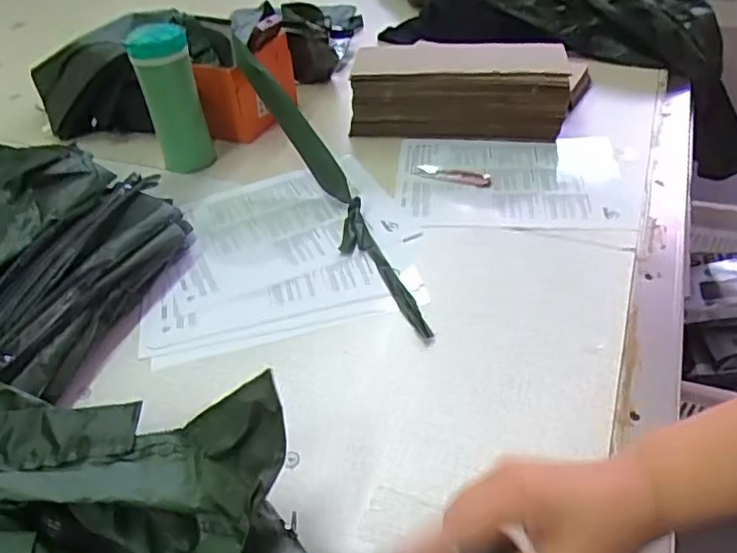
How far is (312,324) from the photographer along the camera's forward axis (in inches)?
24.28

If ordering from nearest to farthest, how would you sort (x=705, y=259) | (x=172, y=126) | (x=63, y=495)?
1. (x=63, y=495)
2. (x=172, y=126)
3. (x=705, y=259)

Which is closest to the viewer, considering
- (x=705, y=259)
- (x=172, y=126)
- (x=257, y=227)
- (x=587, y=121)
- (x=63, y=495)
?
(x=63, y=495)

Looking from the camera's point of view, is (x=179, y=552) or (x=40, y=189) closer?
(x=179, y=552)

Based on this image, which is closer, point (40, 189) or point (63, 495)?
point (63, 495)

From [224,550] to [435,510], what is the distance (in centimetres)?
15.8

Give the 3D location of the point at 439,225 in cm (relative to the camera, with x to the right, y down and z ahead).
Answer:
(8.5, -6.1, 72.5)

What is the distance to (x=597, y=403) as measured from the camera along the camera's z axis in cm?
53.1

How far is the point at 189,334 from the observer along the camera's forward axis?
61.6cm

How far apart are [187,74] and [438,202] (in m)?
0.35

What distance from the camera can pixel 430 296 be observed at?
63.2 centimetres

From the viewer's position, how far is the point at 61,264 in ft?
1.97

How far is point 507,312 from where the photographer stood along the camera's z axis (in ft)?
2.02

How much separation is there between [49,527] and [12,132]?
31.00 inches

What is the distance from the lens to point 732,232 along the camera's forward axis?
4.987 feet

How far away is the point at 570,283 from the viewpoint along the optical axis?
65.1 centimetres

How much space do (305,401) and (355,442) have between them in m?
0.06

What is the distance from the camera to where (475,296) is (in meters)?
0.64

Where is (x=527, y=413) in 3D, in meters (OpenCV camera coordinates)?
(0.138, 0.119, 0.528)

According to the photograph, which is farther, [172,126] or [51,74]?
[51,74]

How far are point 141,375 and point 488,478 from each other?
379 mm

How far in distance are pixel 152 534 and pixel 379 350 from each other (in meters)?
0.25

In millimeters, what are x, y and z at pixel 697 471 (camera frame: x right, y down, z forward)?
(172, 102, 319)
